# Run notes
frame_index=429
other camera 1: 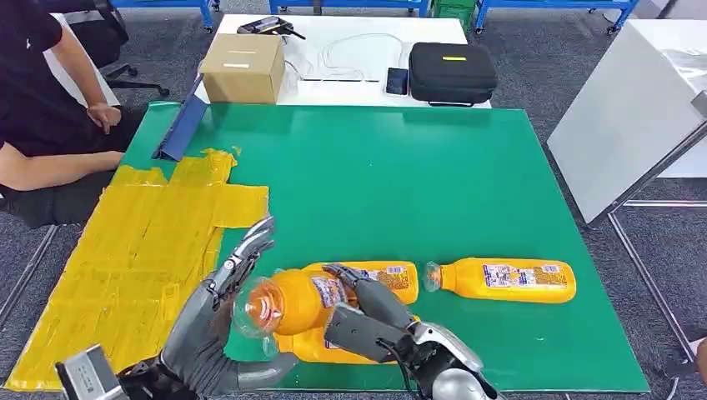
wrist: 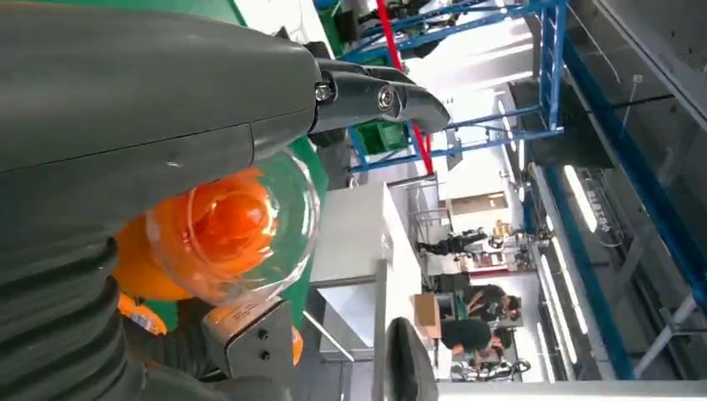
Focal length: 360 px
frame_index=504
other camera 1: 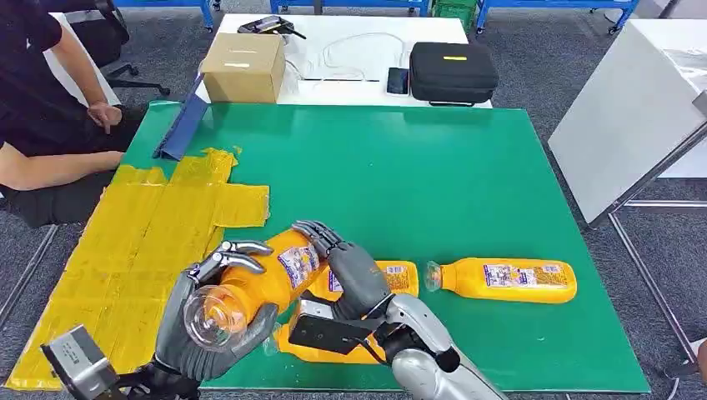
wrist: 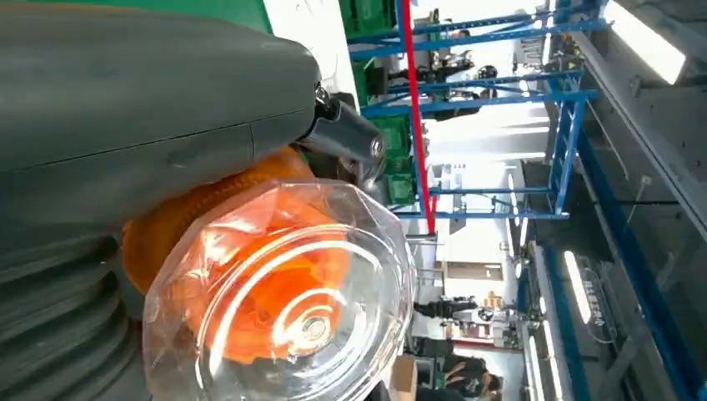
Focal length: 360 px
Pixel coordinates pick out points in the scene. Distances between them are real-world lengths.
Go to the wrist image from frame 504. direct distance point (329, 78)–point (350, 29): 6 ft
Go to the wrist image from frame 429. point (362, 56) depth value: 10 ft
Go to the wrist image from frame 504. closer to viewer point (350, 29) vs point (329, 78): Point (329, 78)
